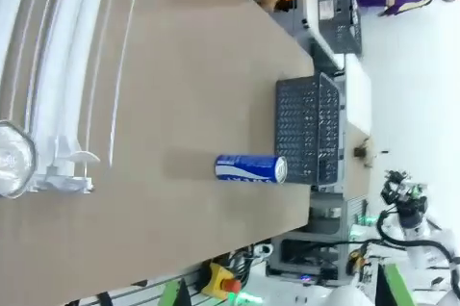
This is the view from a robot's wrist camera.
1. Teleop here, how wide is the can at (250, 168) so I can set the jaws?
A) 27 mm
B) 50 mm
B)
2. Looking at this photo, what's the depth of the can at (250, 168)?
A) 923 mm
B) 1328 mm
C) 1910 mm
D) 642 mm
D)
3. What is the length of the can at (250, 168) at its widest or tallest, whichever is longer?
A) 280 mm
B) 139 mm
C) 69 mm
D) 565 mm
B)
